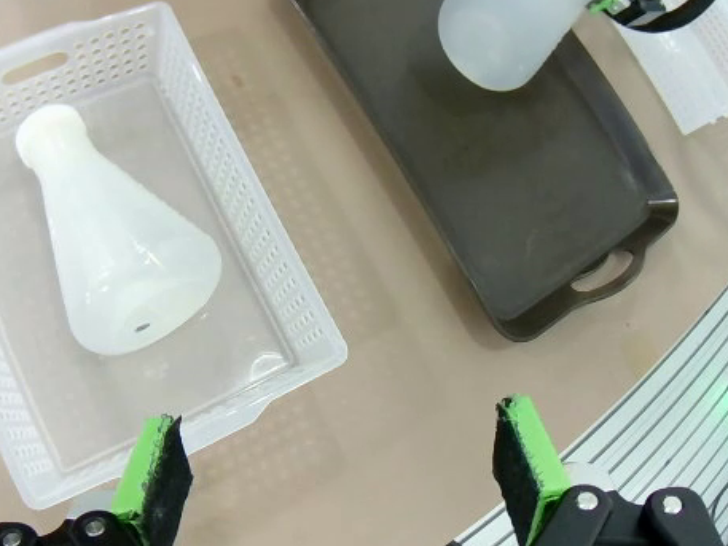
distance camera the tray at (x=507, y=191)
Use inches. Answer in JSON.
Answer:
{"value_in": 19.9}
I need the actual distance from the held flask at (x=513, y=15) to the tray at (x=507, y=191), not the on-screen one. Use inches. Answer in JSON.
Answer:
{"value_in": 6.2}
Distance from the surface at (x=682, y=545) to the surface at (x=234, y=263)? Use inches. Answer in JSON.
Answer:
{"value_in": 14.5}
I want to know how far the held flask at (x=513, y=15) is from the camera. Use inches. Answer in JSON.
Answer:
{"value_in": 16.5}
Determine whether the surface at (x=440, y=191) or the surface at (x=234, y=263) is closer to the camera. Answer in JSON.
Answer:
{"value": "surface at (x=234, y=263)"}
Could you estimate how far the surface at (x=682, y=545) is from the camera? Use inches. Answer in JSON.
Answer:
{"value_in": 3.3}
